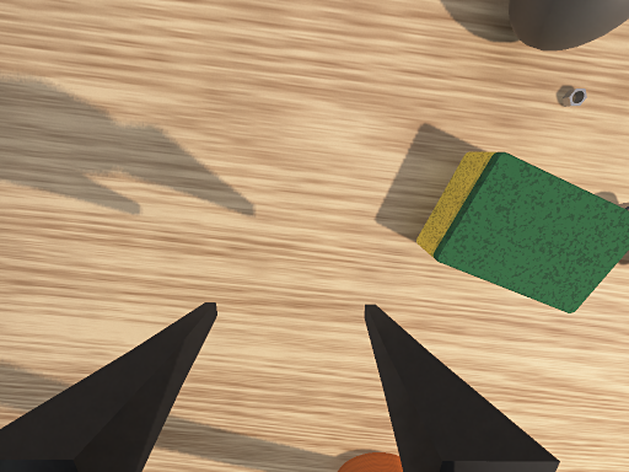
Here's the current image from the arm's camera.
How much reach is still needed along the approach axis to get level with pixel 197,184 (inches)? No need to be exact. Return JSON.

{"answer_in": 3}

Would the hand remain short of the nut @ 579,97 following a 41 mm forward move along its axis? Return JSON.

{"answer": true}

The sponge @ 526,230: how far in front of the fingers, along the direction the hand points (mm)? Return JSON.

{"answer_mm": 35}

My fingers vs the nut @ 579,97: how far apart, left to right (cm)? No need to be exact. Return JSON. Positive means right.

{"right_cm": 18}

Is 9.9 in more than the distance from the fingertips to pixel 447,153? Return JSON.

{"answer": true}

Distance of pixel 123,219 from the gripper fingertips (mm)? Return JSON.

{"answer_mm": 149}

